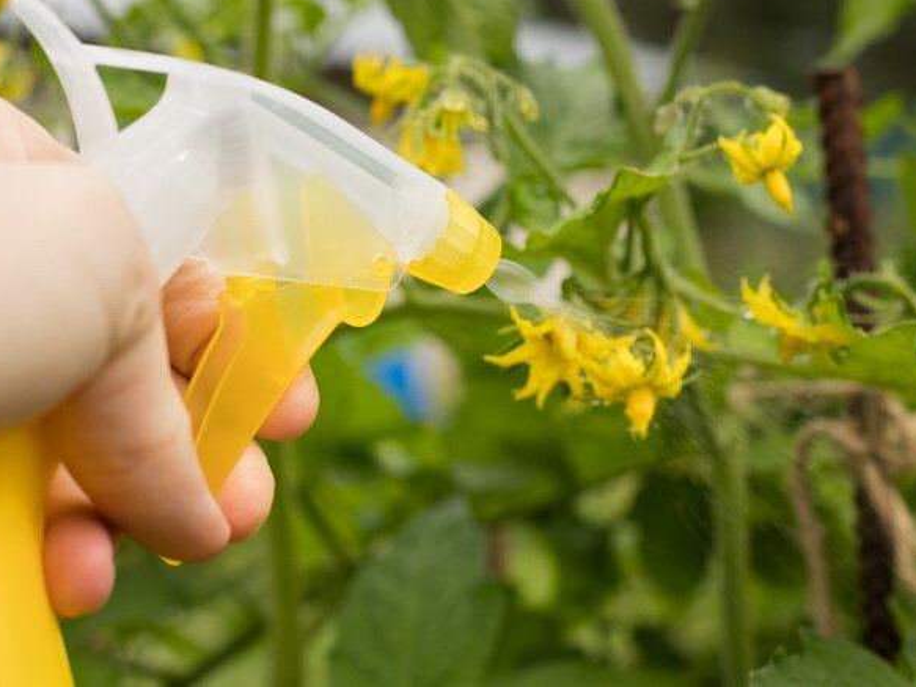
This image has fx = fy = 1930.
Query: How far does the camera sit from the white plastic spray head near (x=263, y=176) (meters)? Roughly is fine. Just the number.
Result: 0.40
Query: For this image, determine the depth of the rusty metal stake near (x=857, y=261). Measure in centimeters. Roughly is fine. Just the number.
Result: 58
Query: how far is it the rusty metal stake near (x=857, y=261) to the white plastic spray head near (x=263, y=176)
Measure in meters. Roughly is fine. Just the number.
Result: 0.24
